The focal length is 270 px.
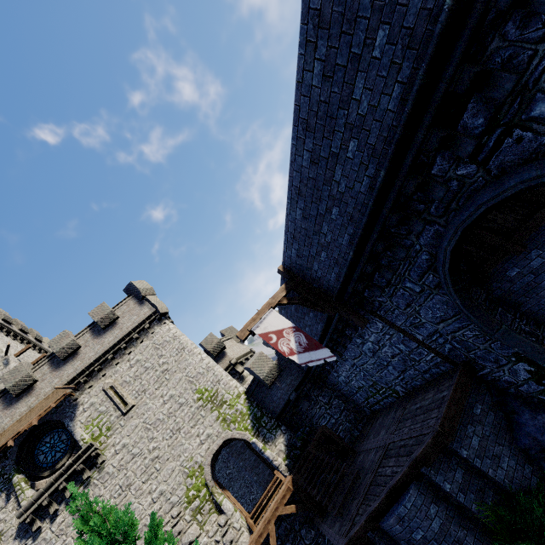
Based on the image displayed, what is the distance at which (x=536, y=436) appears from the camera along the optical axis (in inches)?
297

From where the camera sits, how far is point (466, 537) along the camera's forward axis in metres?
7.06

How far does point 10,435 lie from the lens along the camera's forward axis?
51.3 feet

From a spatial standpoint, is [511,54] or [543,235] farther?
[543,235]

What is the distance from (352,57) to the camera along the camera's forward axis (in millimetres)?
5012

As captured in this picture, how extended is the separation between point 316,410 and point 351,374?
4.14m

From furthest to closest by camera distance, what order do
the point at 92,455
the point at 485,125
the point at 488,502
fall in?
the point at 92,455 → the point at 488,502 → the point at 485,125

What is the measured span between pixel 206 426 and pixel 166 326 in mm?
7822

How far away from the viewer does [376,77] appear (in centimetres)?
496

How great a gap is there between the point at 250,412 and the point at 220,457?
18.6 metres

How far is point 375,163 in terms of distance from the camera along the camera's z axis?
19.6 feet

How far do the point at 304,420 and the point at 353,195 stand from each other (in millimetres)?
15174

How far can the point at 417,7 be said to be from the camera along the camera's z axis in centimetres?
407

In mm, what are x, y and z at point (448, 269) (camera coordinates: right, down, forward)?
(4361, -74, 6758)

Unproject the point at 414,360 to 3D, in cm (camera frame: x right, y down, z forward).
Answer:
(537, 334, 1032)

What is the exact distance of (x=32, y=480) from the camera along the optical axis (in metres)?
15.7

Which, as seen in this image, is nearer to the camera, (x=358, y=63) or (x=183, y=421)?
(x=358, y=63)

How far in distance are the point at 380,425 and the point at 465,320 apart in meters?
8.09

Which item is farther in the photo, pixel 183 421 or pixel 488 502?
pixel 183 421

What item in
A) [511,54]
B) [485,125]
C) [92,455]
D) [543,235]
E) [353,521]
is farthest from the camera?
[92,455]

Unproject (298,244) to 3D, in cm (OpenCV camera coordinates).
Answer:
(92, -98, 963)

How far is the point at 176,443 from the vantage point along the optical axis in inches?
647

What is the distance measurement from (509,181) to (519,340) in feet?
14.3
